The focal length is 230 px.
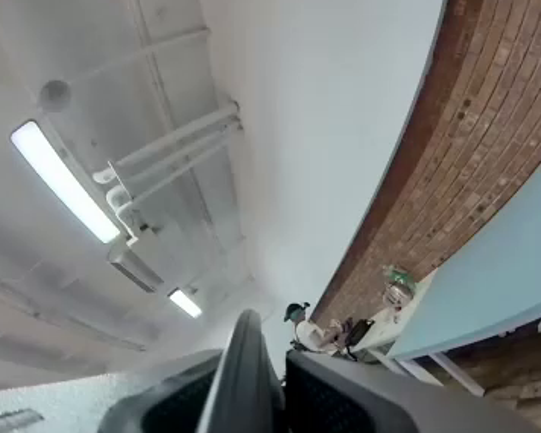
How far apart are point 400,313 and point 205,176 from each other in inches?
91.22

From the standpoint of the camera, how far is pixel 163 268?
91.55 inches

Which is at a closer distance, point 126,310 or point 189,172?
point 189,172

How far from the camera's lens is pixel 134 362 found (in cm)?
389.6

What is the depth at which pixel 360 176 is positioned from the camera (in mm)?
1437

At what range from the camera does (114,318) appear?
9.820ft

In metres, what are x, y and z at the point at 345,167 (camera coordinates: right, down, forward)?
(0.494, -0.324, 1.484)

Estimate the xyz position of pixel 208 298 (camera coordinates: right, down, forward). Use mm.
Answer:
(-1206, 1602, 4229)

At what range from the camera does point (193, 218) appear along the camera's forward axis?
2.783m

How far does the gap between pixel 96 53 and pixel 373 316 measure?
3.463 m

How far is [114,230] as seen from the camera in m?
1.775

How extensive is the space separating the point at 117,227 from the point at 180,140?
92.5 cm

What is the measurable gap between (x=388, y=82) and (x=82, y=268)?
3.253m

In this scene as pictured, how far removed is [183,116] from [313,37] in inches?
52.78

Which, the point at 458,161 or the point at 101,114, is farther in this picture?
the point at 101,114

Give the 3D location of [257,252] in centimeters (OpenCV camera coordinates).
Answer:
(-21.7, 61.6, 384.8)

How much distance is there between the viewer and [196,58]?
5.615 feet

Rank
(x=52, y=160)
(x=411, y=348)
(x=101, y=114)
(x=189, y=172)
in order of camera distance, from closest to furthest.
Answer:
1. (x=411, y=348)
2. (x=52, y=160)
3. (x=101, y=114)
4. (x=189, y=172)

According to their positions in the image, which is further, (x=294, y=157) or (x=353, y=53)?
(x=294, y=157)

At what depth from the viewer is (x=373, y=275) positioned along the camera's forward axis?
6.965ft

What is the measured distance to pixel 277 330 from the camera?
4.184 meters

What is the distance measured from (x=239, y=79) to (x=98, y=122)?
3.866 ft

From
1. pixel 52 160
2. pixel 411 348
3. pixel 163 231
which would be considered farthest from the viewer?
pixel 163 231
